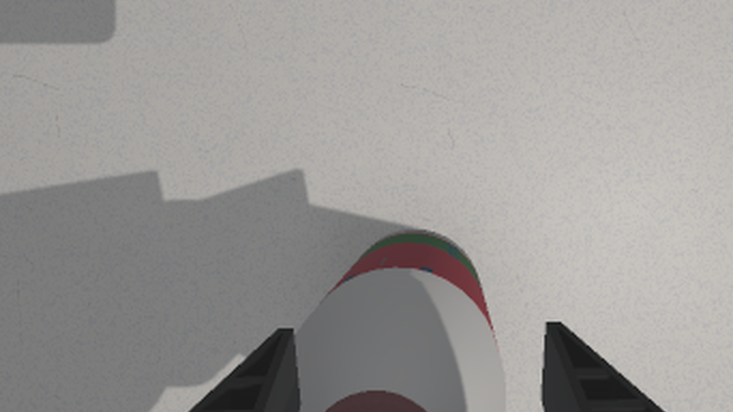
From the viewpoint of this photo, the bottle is 14.9 centimetres away.
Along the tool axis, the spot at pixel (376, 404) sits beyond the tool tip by 0.7 centimetres.
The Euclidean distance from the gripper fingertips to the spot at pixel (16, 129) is 27.2 centimetres.
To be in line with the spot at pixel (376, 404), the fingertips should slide 0.9 centimetres to the left.
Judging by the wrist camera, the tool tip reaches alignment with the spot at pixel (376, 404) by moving down.
